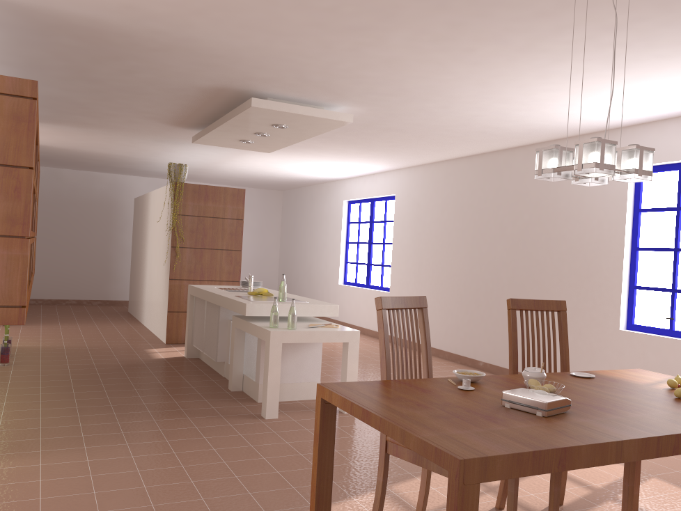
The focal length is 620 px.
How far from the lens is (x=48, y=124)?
6.95 m

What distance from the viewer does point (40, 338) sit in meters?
7.50

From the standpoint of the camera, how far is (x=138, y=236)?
10173 millimetres

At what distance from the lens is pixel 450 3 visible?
304 centimetres

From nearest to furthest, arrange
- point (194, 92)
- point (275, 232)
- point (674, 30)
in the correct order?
point (674, 30)
point (194, 92)
point (275, 232)

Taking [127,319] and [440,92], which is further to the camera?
[127,319]

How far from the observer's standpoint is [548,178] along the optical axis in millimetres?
2476

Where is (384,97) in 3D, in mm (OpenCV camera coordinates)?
(347, -1257, 4924)

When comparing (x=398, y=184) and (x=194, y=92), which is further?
(x=398, y=184)

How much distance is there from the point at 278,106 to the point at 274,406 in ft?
7.73

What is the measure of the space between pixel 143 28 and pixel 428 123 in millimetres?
2900

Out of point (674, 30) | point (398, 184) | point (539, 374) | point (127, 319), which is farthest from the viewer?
point (127, 319)

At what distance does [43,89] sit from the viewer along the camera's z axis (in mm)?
5315

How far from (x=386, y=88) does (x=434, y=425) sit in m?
3.31

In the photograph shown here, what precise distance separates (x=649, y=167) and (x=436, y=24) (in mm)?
1506

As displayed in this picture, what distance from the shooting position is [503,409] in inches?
83.2

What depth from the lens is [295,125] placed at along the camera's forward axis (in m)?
5.54

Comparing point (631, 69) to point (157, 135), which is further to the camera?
point (157, 135)

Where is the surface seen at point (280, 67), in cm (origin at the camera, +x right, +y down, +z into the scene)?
(-42, -130, 428)

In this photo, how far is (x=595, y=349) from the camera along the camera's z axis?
5.61 m

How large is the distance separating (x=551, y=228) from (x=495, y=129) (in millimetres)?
1164

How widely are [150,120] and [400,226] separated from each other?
3.84 m

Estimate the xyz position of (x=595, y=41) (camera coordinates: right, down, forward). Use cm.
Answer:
(142, -119, 343)
